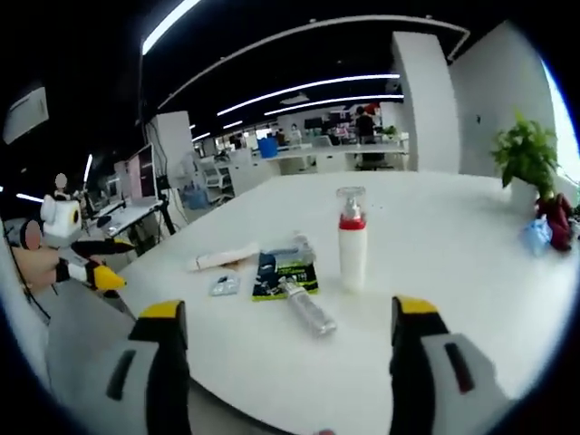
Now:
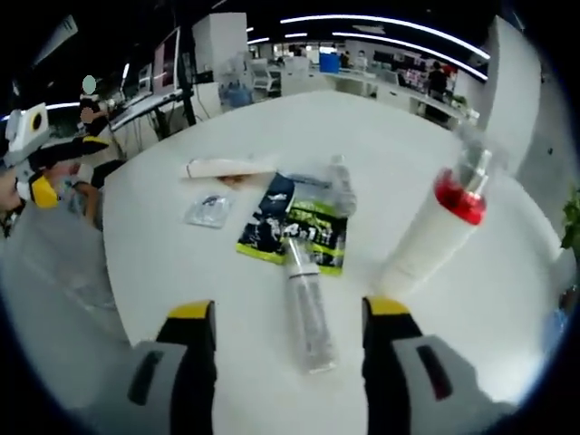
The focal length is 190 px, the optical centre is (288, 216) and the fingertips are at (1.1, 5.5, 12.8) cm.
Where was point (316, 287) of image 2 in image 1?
[306, 296]
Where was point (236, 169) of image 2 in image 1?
[234, 257]
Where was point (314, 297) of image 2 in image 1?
[306, 300]
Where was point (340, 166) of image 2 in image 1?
[300, 235]
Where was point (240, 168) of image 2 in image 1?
[236, 255]
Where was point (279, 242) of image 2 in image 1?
[277, 288]
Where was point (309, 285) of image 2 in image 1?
[301, 296]
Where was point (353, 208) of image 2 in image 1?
[314, 256]
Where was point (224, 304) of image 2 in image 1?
[254, 331]
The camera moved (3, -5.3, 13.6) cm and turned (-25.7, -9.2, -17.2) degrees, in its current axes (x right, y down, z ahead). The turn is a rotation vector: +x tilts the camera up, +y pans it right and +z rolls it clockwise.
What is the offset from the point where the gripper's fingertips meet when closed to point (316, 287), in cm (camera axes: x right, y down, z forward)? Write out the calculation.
Match in image 1: (306, 296)
Lens distortion: small
Corrected for the turn = (306, 296) rotated by (25.7, 9.2, 17.2) degrees = (324, 214)
Disparity in y = 214 − 287 = -73 px
Pixels from centre = 214 − 216 = -2 px
Depth = (focal length × move down − pixels from centre × move ahead) / disparity = (190 × (-5.3) − (-2) × 13.6) / (-73) = (-1007 − (-27.2)) / (-73) = -979.8 / (-73) = 13.4 cm
Right of the camera ≈ 2.2 cm
Down from the camera ≈ 5.4 cm
From the fingertips = (right, down, depth) − fingertips = (2.2, 5.4, 13.4) − (1.1, 5.5, 12.8) = (1.1, -0.1, 0.6) cm
Between the fingers? maybe
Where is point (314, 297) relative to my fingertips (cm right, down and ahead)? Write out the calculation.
Match in image 1: (306, 300)
Lens distortion: small
Corrected for the turn = (306, 300) rotated by (25.7, 9.2, 17.2) degrees = (323, 217)
Disparity in y = 217 − 297 = -80 px
Pixels from centre = 217 − 216 = 1 px
Depth = (focal length × move down − pixels from centre × move ahead) / disparity = (190 × (-5.3) − 1 × 13.6) / (-80) = (-1007 − 13.6) / (-80) = -1020.6 / (-80) = 12.8 cm
Right of the camera ≈ 1.9 cm
Down from the camera ≈ 5.9 cm
From the fingertips = (right, down, depth) − fingertips = (1.9, 5.9, 12.8) − (1.1, 5.5, 12.8) = (0.8, 0.4, 0.0) cm
Between the fingers? yes
